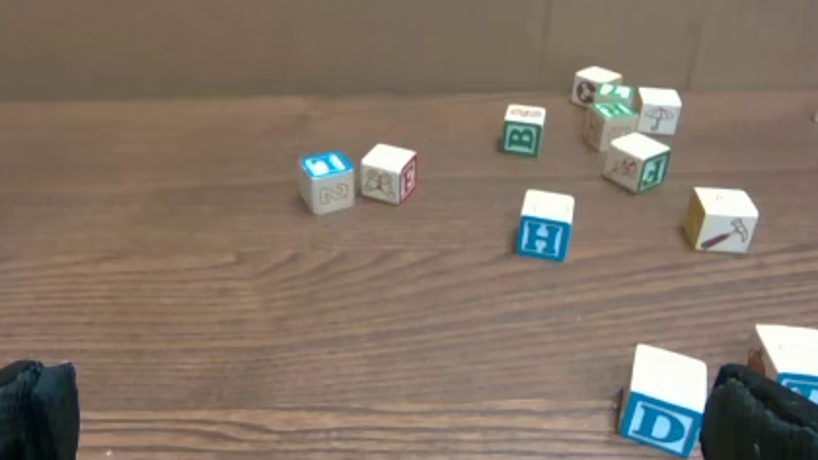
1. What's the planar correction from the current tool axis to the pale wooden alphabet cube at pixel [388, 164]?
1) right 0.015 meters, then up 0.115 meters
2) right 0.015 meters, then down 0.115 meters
2
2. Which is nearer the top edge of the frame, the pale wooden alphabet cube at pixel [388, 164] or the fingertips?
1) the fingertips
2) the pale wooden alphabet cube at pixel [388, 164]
2
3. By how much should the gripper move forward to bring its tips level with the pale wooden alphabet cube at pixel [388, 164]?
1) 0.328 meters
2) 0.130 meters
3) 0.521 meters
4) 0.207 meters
1
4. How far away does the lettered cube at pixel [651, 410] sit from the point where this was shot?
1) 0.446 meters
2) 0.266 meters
2
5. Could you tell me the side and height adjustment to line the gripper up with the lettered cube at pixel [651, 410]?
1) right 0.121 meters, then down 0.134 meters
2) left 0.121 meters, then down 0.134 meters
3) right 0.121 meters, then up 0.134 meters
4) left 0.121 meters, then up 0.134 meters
1
